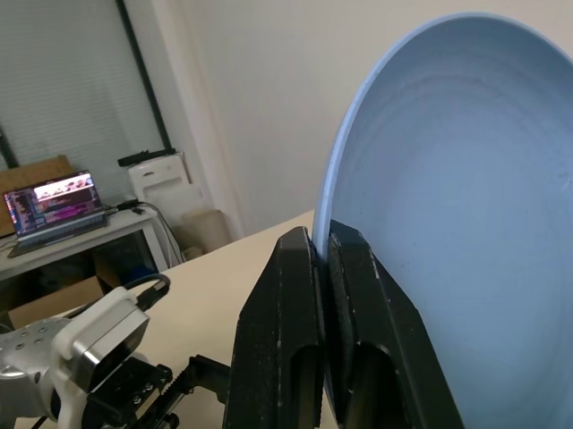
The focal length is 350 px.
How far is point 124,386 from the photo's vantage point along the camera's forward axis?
22.0 cm

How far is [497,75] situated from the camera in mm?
148

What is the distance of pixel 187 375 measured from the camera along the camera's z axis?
24.6cm

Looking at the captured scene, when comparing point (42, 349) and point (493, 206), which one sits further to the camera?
point (42, 349)

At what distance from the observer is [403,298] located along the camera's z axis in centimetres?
6.7

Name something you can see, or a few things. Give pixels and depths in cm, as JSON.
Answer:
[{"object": "blue plate", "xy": [457, 206], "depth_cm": 14.0}]

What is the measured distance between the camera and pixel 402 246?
0.125 metres

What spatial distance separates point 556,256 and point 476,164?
60 millimetres

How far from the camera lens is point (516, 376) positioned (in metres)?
0.141

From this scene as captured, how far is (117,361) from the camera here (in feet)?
0.705

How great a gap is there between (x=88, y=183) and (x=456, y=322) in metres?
1.463

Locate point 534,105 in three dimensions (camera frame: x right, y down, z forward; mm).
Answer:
(114, -49, 158)

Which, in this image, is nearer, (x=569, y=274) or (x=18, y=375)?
(x=569, y=274)

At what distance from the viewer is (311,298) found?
2.60 inches

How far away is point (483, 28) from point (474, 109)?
0.101 feet

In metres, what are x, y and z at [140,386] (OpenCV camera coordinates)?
(-0.090, 0.110, 0.222)

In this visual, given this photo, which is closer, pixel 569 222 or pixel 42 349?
pixel 569 222

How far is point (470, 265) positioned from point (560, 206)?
65mm
